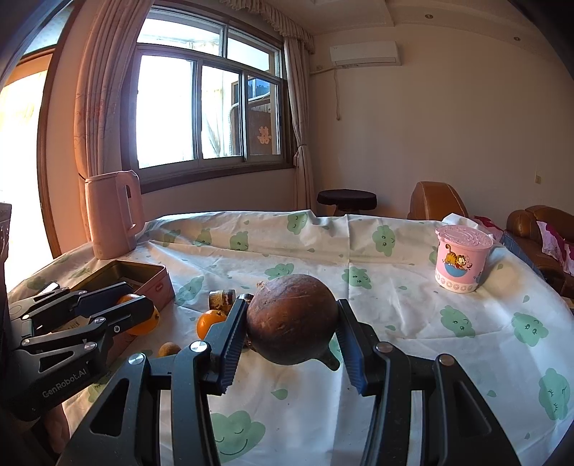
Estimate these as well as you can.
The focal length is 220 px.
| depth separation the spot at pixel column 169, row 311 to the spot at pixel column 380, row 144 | 1.80 m |
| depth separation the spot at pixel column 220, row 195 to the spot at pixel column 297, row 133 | 0.56 m |
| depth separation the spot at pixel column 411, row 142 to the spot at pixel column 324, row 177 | 0.66 m |
